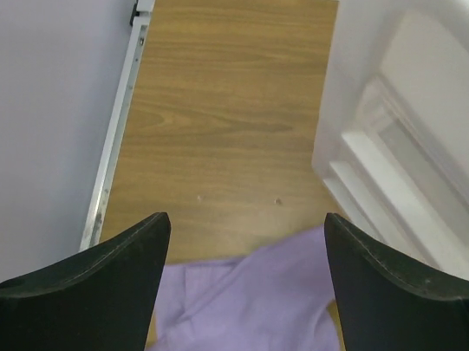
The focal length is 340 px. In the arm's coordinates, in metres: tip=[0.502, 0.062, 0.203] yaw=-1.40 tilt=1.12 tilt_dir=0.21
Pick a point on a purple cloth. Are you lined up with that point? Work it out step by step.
Purple cloth: pixel (242, 320)
Spot straight below the gripper: (270, 243)
Error right in the image ≈ -0.024 m
Error up in the image ≈ -0.064 m
Image right, in the arm's axes = (cos(yaw), sin(yaw)) = (cos(-1.40), sin(-1.40)) = (0.170, -0.985)
Image up, in the arm's axes = (-sin(yaw), cos(yaw)) = (0.985, 0.170)
Move = error right × image right + error up × image up = -0.024 × (0.170, -0.985) + (-0.064) × (0.985, 0.170) = (-0.067, 0.013) m
Target = tip + move = (0.502, 0.062) + (-0.067, 0.013) = (0.435, 0.075) m
Distance to move = √((-0.067)² + 0.013²) = 0.068 m
Lined up (within 0.02 m)? 0.068 ≥ 0.02, so no
